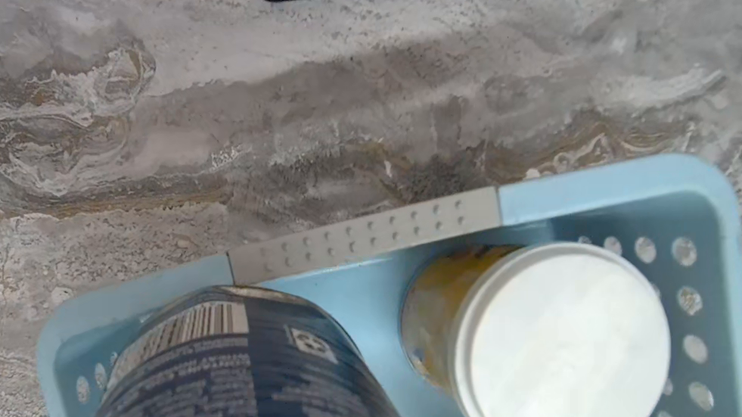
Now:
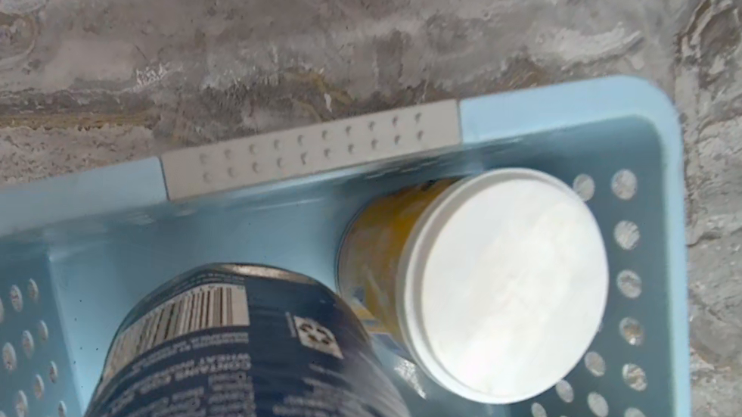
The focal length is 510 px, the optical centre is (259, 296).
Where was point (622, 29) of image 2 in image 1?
[700, 69]
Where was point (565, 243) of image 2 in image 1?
[619, 313]
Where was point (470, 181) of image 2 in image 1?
[517, 256]
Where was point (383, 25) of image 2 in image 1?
[440, 92]
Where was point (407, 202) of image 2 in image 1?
[461, 269]
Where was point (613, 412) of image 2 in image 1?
out of view
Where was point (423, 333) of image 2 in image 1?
[474, 400]
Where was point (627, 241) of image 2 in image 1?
[690, 306]
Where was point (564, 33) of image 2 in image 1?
[633, 80]
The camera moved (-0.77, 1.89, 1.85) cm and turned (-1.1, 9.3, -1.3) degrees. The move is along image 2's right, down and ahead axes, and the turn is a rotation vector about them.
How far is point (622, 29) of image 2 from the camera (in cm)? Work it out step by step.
In image 1: (700, 69)
Lens distortion: small, but non-square pixels can throw off triangulation
Estimated depth ≈ 22.1 cm
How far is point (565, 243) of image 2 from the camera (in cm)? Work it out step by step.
In image 1: (619, 313)
Lens distortion: small
With the camera's turn undone = (619, 313) rotated by (1.1, -9.3, 1.3) degrees = (506, 309)
Disparity in y = 309 − 243 = 66 px
Pixels from centre = 309 − 296 = 13 px
Depth = (focal length × move down − pixels from centre × move ahead) / disparity = (510 × 1.89 − 13 × 1.85) / 66 = (963.9 − 24.05) / 66 = 939.85 / 66 = 14.2 cm
